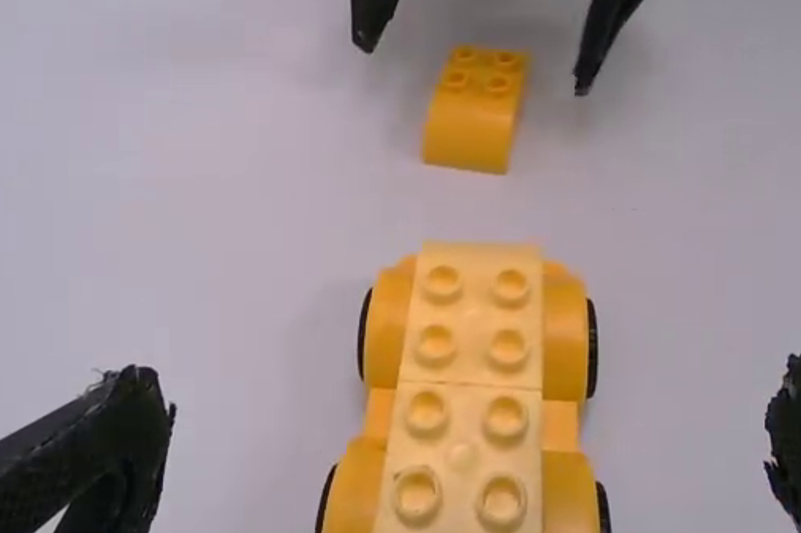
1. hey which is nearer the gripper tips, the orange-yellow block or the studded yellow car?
studded yellow car
